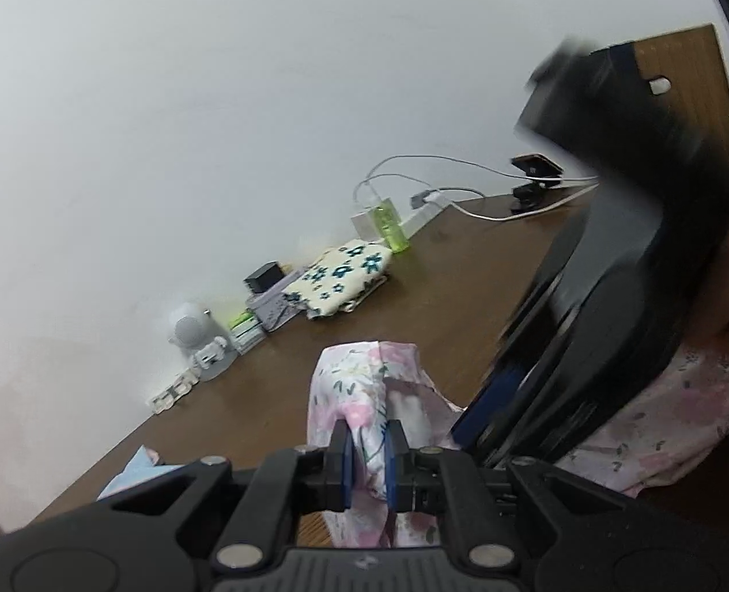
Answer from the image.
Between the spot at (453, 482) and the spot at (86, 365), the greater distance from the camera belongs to the spot at (86, 365).
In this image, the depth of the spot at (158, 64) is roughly 665mm.
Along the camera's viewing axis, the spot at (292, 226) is 809mm out.
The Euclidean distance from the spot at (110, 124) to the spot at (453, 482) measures 822mm.
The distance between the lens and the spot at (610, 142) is 99mm.
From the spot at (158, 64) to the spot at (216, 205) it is 317mm.
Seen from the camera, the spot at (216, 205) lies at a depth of 745mm.
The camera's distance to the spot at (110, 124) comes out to 641mm.
